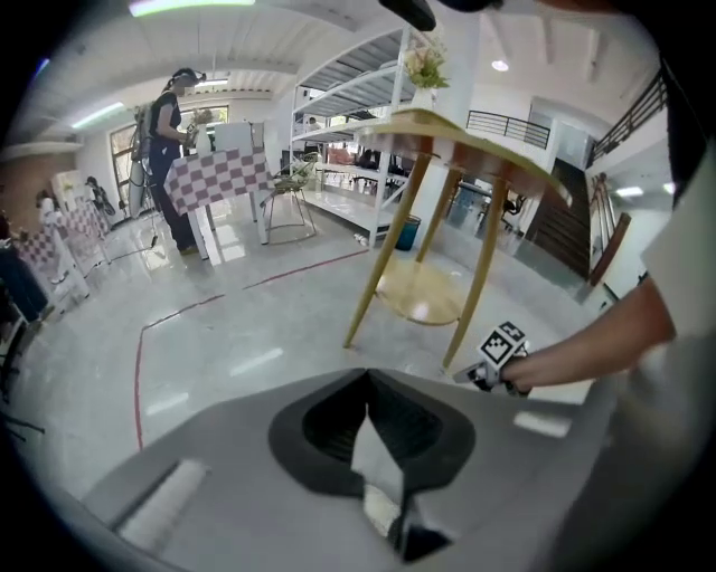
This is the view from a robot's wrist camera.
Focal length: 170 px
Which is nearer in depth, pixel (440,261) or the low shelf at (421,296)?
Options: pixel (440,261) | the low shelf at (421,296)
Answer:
the low shelf at (421,296)
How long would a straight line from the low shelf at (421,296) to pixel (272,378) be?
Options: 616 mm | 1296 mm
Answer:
616 mm
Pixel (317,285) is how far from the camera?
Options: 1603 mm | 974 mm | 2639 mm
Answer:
974 mm
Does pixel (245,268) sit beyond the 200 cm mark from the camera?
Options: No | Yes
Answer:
No
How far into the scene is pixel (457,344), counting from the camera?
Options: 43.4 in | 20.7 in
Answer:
20.7 in
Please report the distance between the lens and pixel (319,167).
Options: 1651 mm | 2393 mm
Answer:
1651 mm
